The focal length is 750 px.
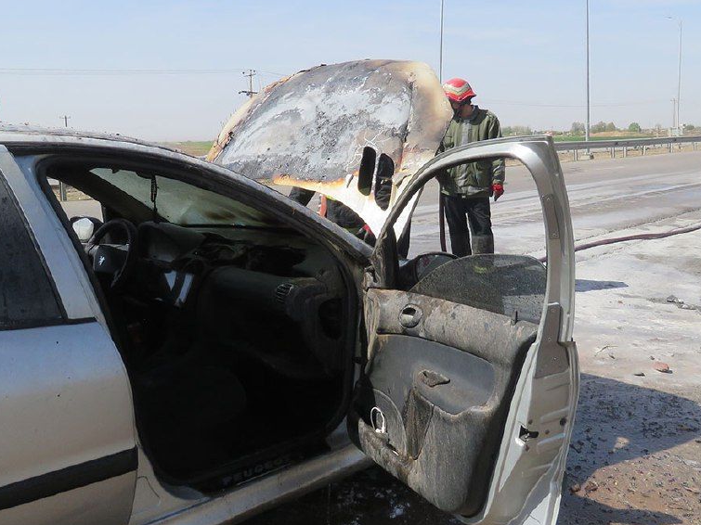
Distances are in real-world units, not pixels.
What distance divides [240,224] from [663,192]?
14133mm

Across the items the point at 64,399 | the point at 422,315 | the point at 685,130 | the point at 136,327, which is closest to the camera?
the point at 64,399

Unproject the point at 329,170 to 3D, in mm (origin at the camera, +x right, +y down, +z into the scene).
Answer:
(-115, -499, 3987)

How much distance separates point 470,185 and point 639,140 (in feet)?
100

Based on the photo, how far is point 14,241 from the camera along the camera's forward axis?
197 centimetres

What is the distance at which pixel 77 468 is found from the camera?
197cm

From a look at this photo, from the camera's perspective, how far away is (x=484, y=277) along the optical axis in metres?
2.36

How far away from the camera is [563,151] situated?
29.0m

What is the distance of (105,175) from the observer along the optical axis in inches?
135

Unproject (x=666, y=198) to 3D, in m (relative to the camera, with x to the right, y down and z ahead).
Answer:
(6.17, -1.27, 14.51)

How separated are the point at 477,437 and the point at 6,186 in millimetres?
1454

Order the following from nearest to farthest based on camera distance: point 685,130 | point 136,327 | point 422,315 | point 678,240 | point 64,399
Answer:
point 64,399 → point 422,315 → point 136,327 → point 678,240 → point 685,130

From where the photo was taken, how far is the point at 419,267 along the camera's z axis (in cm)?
276

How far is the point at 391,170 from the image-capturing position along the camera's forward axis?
376cm

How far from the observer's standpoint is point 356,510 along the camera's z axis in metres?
2.98

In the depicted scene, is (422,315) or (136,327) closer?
(422,315)

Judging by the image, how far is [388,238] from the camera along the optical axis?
2722 mm

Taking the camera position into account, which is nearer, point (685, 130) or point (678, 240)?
point (678, 240)

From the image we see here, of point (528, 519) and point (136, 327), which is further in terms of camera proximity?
point (136, 327)

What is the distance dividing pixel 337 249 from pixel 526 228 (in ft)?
24.0

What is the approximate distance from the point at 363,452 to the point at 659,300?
464 centimetres

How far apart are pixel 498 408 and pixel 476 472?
20 centimetres

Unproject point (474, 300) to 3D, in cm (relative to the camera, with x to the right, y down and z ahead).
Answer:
(39, 11, 233)
